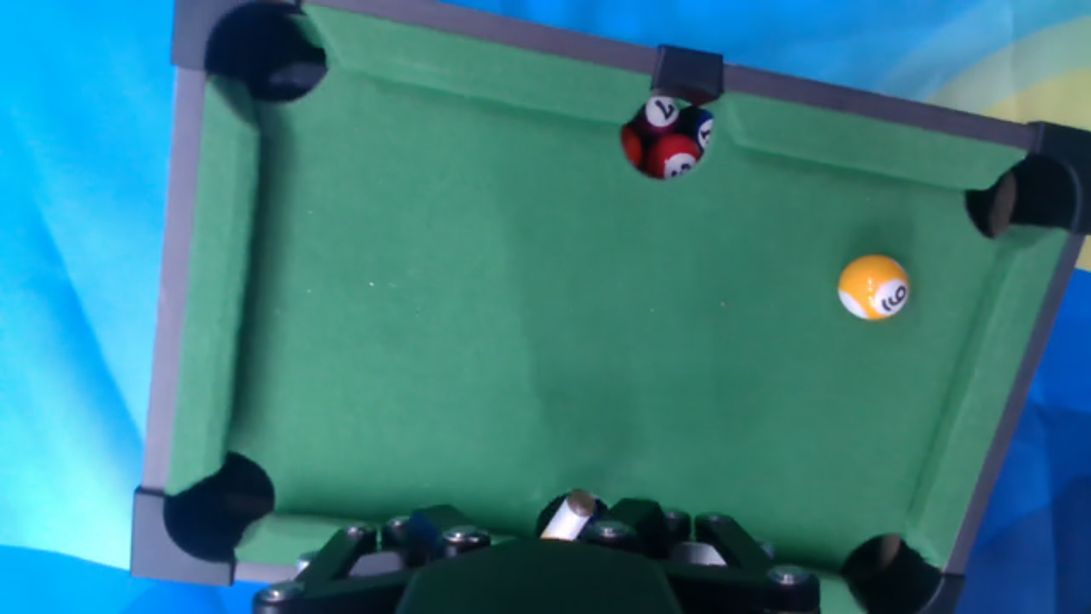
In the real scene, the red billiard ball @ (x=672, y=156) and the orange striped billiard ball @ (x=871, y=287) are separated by 94 millimeters, point to point.
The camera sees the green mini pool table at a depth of 300 millimeters.
